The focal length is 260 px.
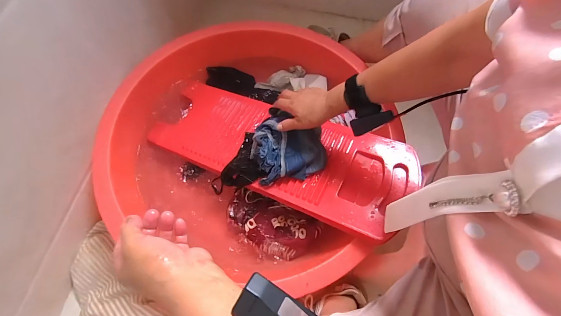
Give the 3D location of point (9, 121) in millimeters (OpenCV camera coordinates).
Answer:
(-484, -65, 471)

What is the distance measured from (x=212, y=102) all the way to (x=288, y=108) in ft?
0.94

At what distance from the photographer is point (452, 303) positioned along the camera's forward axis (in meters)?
0.31

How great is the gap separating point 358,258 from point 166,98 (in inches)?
24.39

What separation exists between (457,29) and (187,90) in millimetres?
630

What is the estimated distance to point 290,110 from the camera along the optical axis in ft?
1.70

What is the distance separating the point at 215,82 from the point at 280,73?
185 millimetres

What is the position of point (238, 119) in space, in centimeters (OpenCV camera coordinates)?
(-10.4, -9.6, 66.1)

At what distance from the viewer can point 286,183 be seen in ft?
1.84

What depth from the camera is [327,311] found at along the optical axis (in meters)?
0.52

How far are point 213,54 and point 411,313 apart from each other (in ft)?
2.35

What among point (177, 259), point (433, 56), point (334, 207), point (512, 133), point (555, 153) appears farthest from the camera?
point (334, 207)

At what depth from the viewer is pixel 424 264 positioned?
361 mm

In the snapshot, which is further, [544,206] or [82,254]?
[82,254]

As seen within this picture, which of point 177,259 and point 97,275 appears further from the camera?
point 97,275

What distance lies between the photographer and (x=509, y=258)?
15.8cm

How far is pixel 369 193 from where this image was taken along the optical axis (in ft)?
1.74

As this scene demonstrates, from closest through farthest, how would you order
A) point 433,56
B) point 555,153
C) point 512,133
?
point 555,153 < point 512,133 < point 433,56

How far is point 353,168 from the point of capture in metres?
0.55

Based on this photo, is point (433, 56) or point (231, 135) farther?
point (231, 135)

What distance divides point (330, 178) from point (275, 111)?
0.18 meters

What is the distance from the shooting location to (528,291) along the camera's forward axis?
0.464 feet

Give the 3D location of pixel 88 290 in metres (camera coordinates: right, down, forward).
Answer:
(-0.429, 0.296, 0.591)
